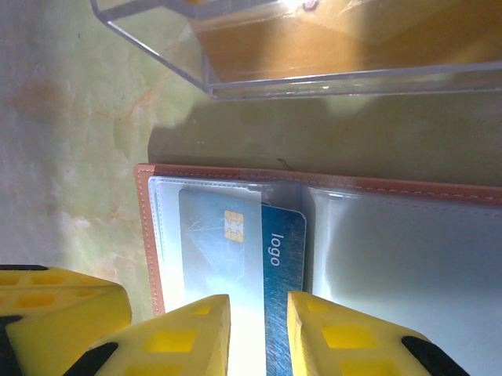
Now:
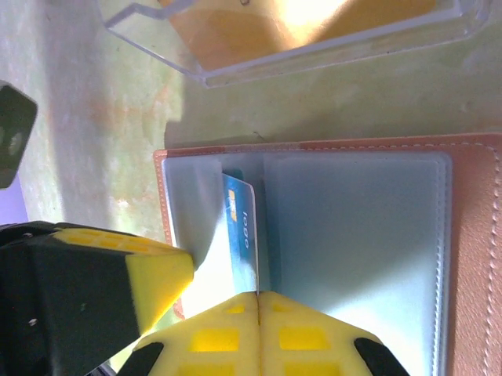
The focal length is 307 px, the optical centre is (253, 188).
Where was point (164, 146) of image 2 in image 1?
[148, 161]
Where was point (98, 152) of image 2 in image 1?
[46, 158]
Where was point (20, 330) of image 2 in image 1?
out of view
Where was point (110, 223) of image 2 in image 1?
[62, 244]
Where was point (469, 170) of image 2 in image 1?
out of view
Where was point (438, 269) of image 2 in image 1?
out of view
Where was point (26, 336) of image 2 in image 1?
out of view
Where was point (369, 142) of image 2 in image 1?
[437, 188]
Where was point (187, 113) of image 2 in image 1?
[181, 126]
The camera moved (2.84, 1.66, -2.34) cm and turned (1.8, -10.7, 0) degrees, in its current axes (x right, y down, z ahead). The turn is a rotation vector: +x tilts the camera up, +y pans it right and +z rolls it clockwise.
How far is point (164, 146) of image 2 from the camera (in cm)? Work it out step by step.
In image 1: (148, 161)
Lens distortion: small
Corrected for the turn = (148, 161) rotated by (-1.8, 10.7, 0) degrees = (209, 172)
Shift in x = 209 − 164 = 45 px
Pixels from centre = 209 − 253 = -44 px
Depth = (focal length × move right − pixels from centre × move ahead) ÷ shift = (307 × 2.84 − (-44) × (-2.34)) ÷ 45 = (871.88 − 102.96) ÷ 45 = 768.92 ÷ 45 = 17.1 cm
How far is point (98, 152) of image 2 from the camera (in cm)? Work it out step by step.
In image 1: (46, 158)
Lens distortion: small
Corrected for the turn = (46, 158) rotated by (-1.8, 10.7, 0) degrees = (121, 170)
Shift in x = 121 − 98 = 23 px
Pixels from centre = 121 − 253 = -132 px
Depth = (focal length × move right − pixels from centre × move ahead) ÷ shift = (307 × 2.84 − (-132) × (-2.34)) ÷ 23 = (871.88 − 308.88) ÷ 23 = 563 ÷ 23 = 24.5 cm
